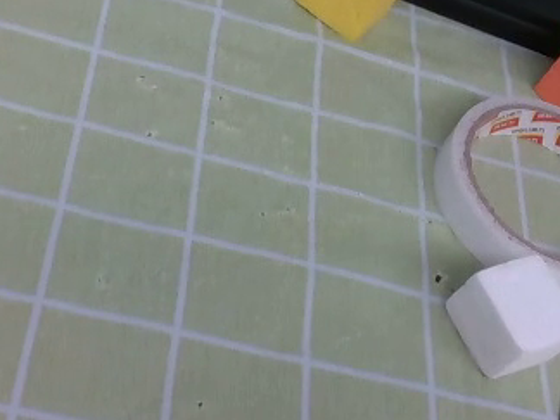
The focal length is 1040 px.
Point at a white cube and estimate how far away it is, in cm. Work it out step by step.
Position in the image: (515, 320)
Endpoints: (486, 270), (541, 362)
Size in pixels = √((541 − 486)² + (362 − 270)²) = 107 px
Physical size ≈ 3.9 cm
Distance from the camera = focal length × physical size / size in pixels = 1040 × 3.9 / 107 = 37.9 cm
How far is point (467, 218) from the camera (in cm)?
43.2
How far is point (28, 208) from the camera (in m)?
0.38
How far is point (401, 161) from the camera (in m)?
0.46
